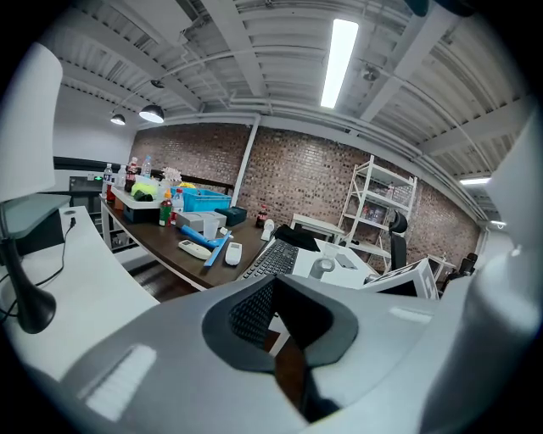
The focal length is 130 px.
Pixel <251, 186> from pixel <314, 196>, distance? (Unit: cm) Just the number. 126.9
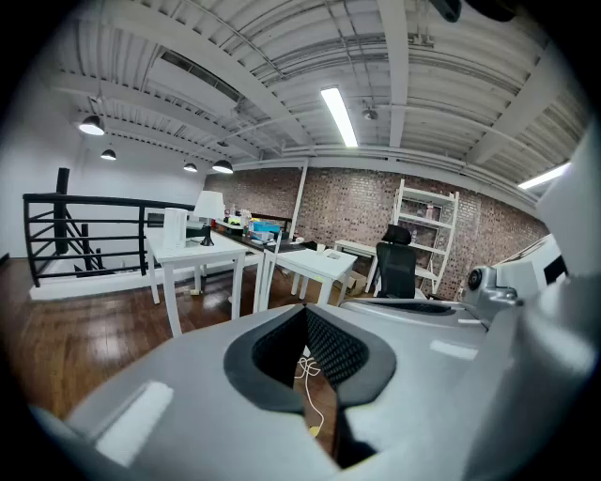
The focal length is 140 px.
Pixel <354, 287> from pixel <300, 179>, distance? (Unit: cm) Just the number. 281.8
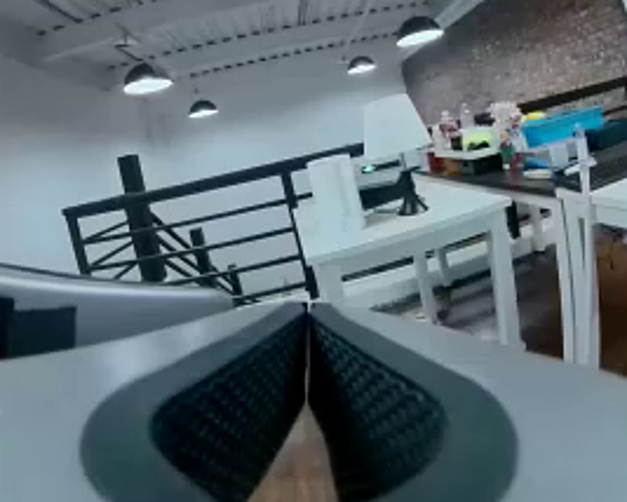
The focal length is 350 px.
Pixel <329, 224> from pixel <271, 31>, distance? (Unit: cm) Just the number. 434.2
